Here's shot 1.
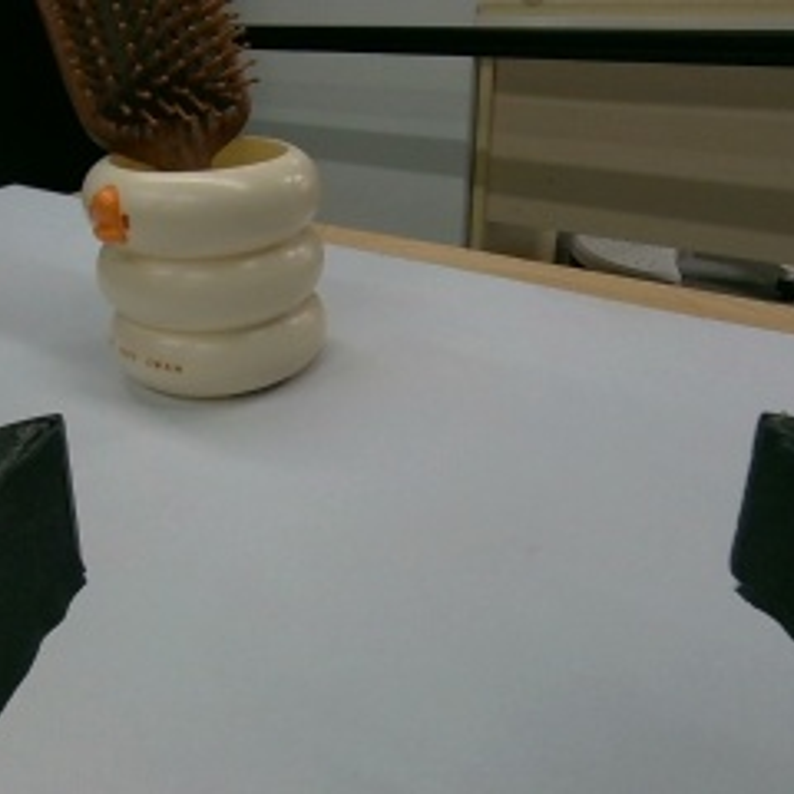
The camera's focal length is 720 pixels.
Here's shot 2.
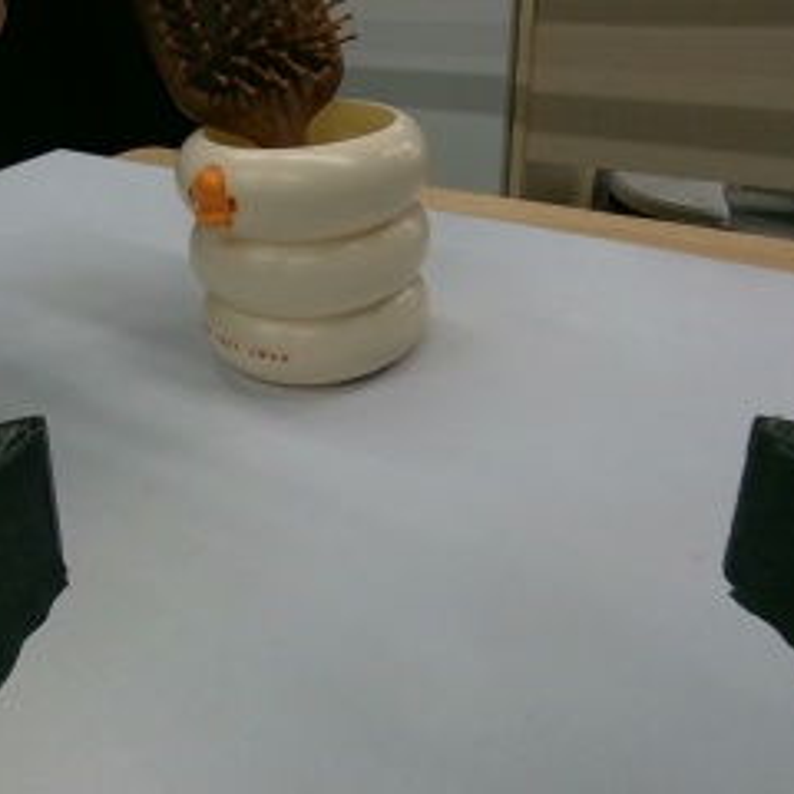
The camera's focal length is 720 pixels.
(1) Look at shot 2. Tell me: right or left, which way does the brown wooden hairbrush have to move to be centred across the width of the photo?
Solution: Right
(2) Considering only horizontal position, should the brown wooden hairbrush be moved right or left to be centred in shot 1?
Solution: Right
